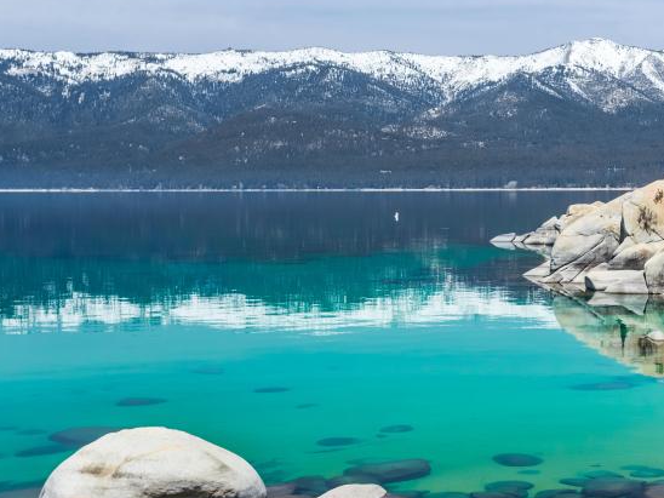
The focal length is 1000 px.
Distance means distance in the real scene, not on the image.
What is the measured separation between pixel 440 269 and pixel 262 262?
13.9 m

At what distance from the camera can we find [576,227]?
194 ft

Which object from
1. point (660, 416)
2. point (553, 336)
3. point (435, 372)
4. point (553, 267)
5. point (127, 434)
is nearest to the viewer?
point (127, 434)

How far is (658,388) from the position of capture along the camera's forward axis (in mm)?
27091

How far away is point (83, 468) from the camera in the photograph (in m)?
16.3

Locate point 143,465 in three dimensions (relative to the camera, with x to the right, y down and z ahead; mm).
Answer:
(-2903, 3377, 15996)

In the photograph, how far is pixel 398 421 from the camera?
2411 cm

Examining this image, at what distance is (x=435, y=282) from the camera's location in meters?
56.7

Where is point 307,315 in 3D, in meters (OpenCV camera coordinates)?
(-1.05, 2.93, 44.32)

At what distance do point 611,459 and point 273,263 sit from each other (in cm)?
5199

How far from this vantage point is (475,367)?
31137mm

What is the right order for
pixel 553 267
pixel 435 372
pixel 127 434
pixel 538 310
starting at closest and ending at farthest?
1. pixel 127 434
2. pixel 435 372
3. pixel 538 310
4. pixel 553 267

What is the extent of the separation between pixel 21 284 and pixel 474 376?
36864 mm

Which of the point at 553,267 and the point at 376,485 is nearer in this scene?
the point at 376,485

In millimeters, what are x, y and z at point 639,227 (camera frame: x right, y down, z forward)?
(16696, -1189, 53274)

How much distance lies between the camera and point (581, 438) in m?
21.7

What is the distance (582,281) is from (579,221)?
7.52m

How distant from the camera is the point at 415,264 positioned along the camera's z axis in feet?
224

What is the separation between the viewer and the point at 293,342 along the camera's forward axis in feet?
121

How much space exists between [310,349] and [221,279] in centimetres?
2602

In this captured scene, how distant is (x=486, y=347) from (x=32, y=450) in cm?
1754

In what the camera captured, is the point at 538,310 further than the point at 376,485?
Yes

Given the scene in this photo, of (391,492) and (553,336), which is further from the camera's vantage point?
(553,336)
